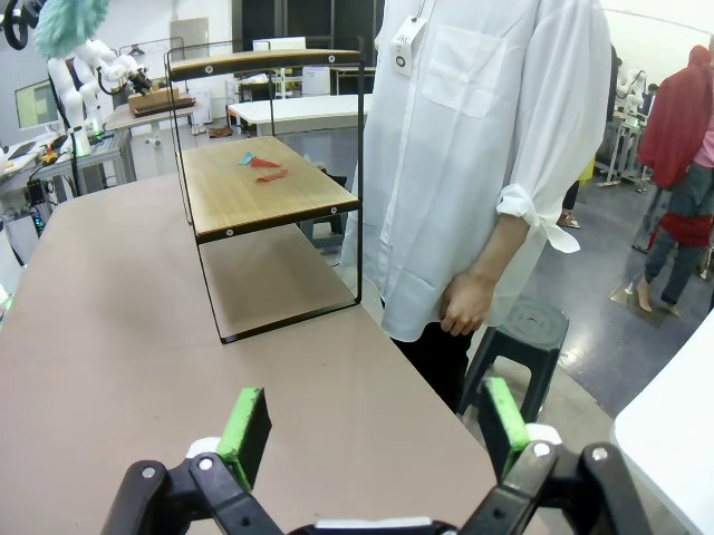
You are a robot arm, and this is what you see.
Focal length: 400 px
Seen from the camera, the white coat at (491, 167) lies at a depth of 57.8 centimeters.
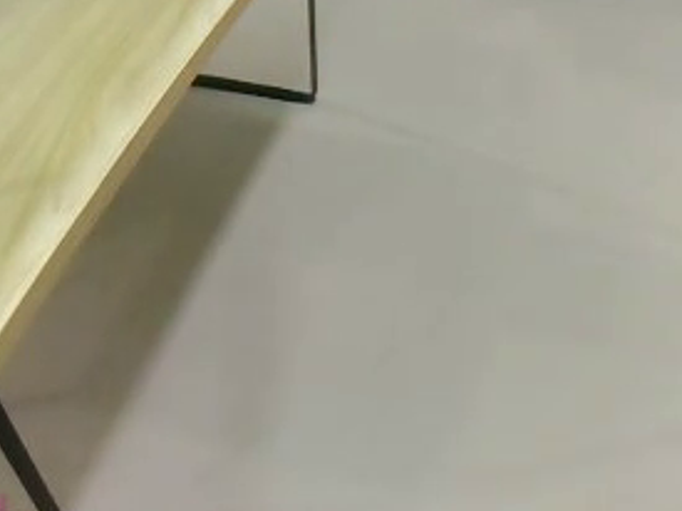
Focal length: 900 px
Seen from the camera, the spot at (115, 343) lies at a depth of 53.8 centimeters.
